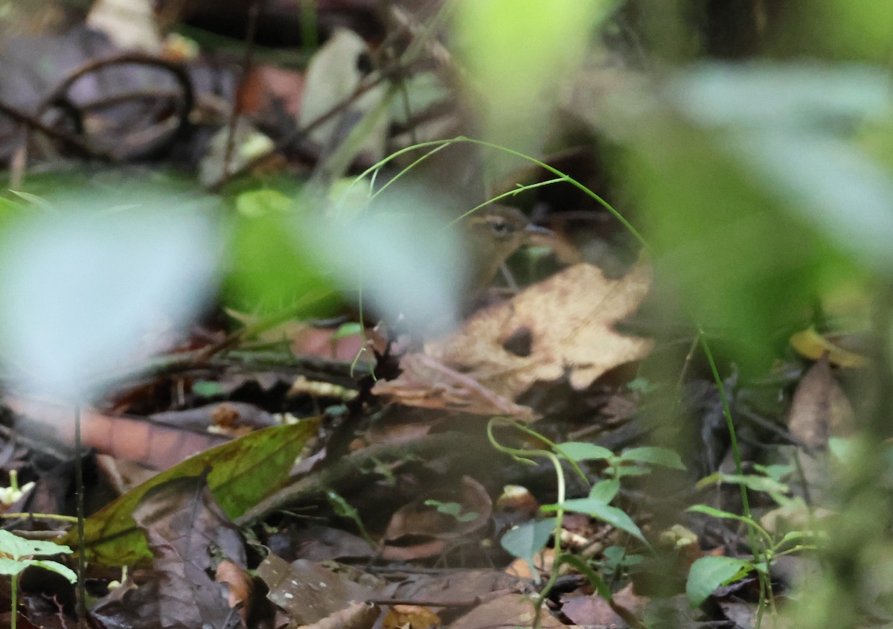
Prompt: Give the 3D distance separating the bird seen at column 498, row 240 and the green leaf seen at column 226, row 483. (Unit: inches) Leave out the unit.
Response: 7.9

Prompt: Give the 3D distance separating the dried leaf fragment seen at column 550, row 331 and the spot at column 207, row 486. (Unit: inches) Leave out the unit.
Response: 7.6

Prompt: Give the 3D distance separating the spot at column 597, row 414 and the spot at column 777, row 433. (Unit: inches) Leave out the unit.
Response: 3.1

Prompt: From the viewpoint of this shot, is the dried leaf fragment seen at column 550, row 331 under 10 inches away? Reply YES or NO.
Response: NO

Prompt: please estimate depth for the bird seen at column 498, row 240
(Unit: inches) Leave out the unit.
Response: 26.9

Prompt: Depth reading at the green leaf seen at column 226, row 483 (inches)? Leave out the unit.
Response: 21.8

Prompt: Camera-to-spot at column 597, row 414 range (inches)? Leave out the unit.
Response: 24.9

